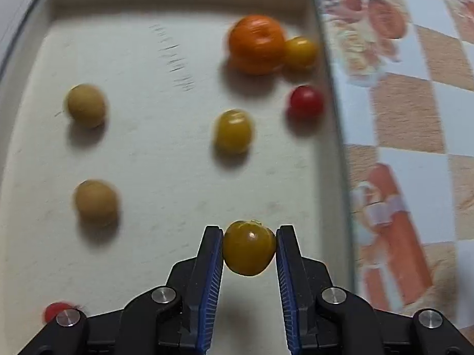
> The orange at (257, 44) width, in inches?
1.4 in.
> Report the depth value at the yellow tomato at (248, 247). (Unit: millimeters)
114 mm.
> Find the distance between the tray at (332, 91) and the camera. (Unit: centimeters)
17.6 cm.
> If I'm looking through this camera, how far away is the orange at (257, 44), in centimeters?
17.9 cm.
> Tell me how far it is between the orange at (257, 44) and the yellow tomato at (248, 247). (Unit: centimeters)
11.9 cm.
